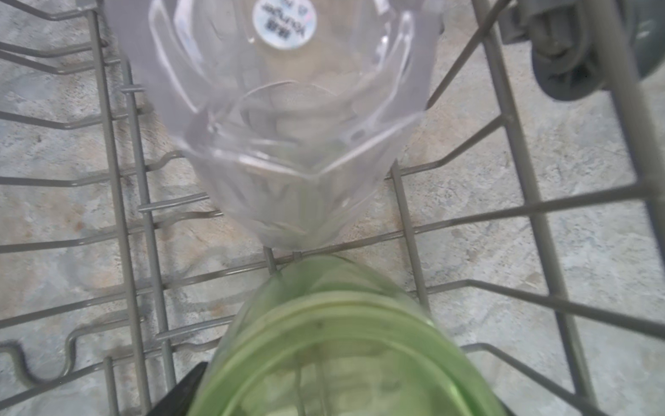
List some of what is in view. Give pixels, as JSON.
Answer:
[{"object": "green tumbler", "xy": [332, 340]}]

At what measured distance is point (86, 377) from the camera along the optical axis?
140 mm

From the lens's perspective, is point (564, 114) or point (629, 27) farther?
point (564, 114)

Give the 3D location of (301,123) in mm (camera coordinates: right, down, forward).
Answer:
(-6, -16, 58)

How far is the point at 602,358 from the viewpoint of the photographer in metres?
0.147

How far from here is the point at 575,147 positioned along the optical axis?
15.9cm

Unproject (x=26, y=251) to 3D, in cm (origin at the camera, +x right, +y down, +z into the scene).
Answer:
(-15.8, 2.1, 14.6)

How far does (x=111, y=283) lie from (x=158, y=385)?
0.177 feet

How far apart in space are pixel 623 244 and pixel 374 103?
7.05 inches

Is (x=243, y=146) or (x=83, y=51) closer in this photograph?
(x=243, y=146)

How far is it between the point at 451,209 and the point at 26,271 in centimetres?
22.3

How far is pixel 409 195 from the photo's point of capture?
15.3cm

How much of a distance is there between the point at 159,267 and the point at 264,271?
0.176 feet

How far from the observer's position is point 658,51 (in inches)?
2.77

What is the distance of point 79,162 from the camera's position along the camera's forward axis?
0.494 feet

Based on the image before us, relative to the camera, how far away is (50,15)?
0.517ft

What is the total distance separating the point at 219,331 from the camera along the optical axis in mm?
142
